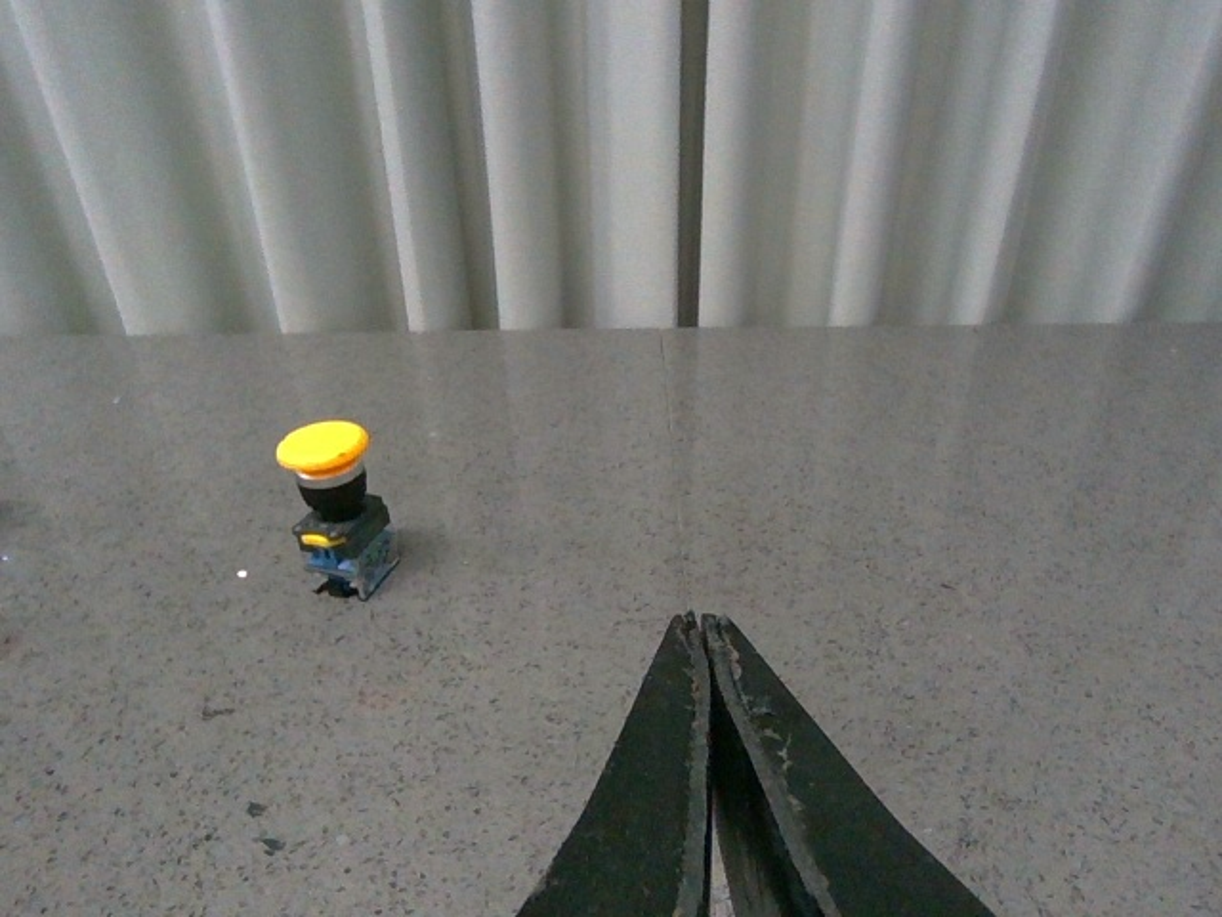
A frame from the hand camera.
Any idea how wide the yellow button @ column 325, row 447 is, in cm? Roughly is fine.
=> Best guess: 4 cm.
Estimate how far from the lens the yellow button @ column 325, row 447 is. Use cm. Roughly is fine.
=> That's 32 cm.
